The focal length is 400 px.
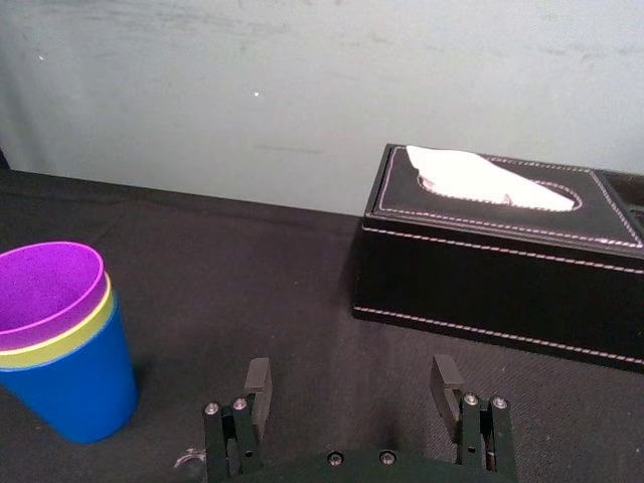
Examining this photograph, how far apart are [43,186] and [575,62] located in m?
0.69

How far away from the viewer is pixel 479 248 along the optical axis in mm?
249

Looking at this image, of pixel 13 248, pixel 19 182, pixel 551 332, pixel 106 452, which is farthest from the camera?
pixel 19 182

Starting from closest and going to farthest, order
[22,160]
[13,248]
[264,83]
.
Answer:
[13,248], [264,83], [22,160]

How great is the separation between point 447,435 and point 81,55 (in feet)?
2.61

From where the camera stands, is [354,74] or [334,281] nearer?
[334,281]

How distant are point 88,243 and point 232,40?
0.39 meters

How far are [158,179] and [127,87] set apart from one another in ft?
0.58

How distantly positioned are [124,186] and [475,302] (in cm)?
41.0

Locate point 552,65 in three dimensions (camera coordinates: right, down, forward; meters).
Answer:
(0.303, -0.243, 0.524)

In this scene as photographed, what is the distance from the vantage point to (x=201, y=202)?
0.44 metres

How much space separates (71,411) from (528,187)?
12.19 inches

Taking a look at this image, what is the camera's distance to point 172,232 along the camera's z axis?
396 mm

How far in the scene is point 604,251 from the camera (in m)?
0.23

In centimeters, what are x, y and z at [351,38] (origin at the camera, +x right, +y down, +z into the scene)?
(3.6, -29.8, 56.2)

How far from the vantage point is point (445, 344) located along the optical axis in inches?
11.56

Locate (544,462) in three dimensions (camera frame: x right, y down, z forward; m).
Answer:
(0.126, 0.124, 0.226)

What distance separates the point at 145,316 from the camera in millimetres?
307

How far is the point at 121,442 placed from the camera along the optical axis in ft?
0.74

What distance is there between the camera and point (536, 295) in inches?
10.22

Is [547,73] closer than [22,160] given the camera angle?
Yes

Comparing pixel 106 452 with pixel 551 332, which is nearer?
pixel 106 452

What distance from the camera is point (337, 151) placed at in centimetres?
66.4
